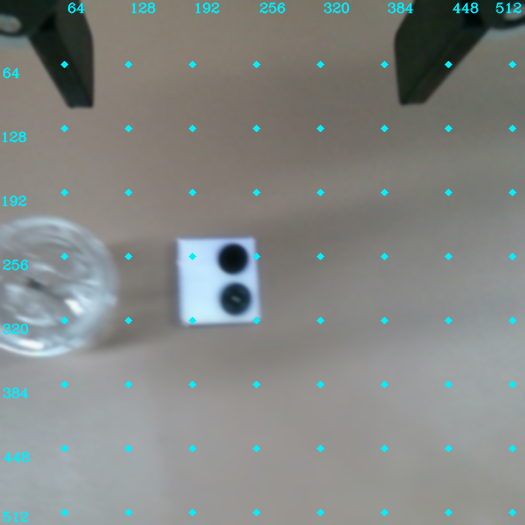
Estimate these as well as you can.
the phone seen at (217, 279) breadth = 3.1 inches
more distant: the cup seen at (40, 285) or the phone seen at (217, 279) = the phone
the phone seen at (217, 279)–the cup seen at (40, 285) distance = 7.5 inches
